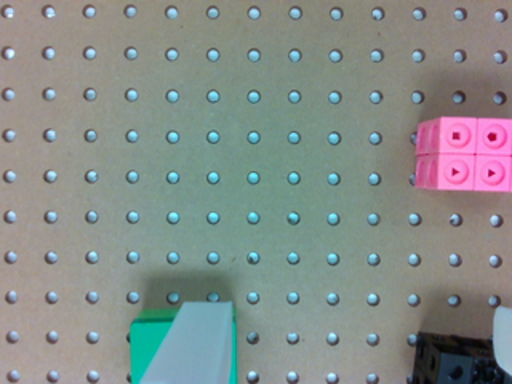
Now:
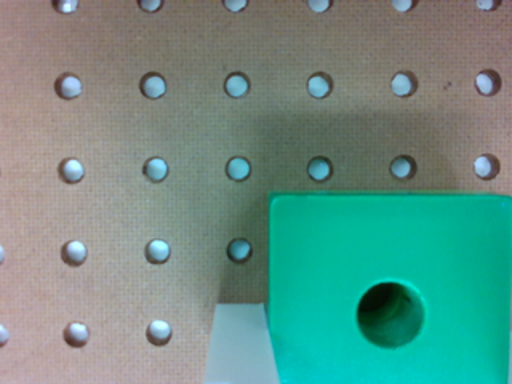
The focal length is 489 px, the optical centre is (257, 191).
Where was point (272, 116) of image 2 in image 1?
[150, 272]
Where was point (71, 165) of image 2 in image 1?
[51, 294]
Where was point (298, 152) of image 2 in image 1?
[162, 289]
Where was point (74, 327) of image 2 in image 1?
[52, 373]
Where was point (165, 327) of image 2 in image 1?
[96, 374]
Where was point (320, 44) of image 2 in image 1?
[173, 238]
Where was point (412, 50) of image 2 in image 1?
[216, 242]
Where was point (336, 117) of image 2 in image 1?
[181, 273]
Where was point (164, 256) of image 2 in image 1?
[96, 339]
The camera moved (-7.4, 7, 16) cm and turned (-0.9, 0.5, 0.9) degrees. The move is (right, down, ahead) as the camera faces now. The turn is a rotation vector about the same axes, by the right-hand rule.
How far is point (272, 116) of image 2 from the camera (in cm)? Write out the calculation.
Same point in image 1: (150, 272)
Lens distortion: small
Corrected for the turn = (150, 272) rotated by (0.9, -0.5, -0.9) degrees = (147, 266)
Shift in y = 266 − 116 = 150 px
Pixels from centre = 266 − 191 = 75 px
Depth = (focal length × move down − pixels from centre × move ahead) ÷ shift = (489 × 7 − 75 × 16) ÷ 150 = (3423 − 1200) ÷ 150 = 2223 ÷ 150 = 14.8 cm
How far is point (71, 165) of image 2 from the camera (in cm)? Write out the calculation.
Same point in image 1: (51, 294)
Lens distortion: small
Corrected for the turn = (51, 294) rotated by (0.9, -0.5, -0.9) degrees = (48, 290)
Shift in y = 290 − 165 = 125 px
Pixels from centre = 290 − 191 = 99 px
Depth = (focal length × move down − pixels from centre × move ahead) ÷ shift = (489 × 7 − 99 × 16) ÷ 125 = (3423 − 1584) ÷ 125 = 1839 ÷ 125 = 14.7 cm
